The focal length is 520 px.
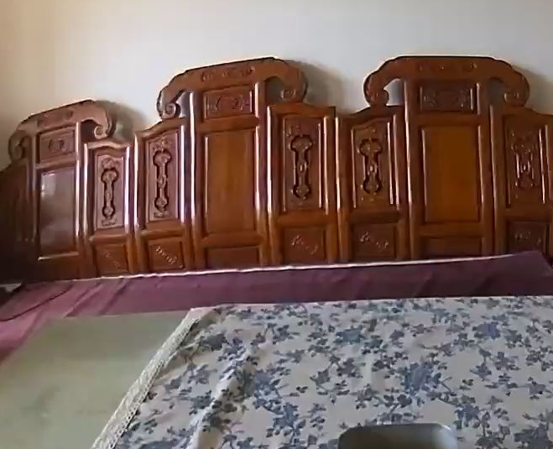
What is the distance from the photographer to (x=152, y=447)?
60.0 cm

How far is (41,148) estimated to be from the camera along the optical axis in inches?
74.65

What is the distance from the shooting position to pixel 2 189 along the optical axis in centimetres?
194.8

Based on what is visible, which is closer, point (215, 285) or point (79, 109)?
point (215, 285)

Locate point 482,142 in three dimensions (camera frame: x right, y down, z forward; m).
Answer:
(0.630, -0.279, 1.527)

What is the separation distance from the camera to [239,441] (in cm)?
59.2

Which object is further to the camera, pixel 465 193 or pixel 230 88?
pixel 230 88

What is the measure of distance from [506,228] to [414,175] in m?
0.34

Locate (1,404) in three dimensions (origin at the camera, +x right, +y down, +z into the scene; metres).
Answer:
(-0.488, 0.266, 0.758)

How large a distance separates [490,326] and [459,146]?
87.6cm

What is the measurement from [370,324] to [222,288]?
709mm

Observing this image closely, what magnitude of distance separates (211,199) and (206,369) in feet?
3.29

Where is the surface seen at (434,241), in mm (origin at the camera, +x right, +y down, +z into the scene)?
(489, 46, 1560)

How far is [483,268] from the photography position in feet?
4.54

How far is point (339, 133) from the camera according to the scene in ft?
5.37

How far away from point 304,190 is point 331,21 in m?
0.58

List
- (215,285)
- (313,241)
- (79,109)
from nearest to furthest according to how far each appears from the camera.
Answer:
(215,285)
(313,241)
(79,109)

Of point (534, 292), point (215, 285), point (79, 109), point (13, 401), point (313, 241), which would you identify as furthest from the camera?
point (79, 109)

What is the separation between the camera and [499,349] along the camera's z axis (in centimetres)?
72.8

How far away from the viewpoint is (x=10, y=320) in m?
1.49

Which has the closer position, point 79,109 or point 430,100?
point 430,100

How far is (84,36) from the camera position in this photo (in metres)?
1.82

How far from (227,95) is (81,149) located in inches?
23.46
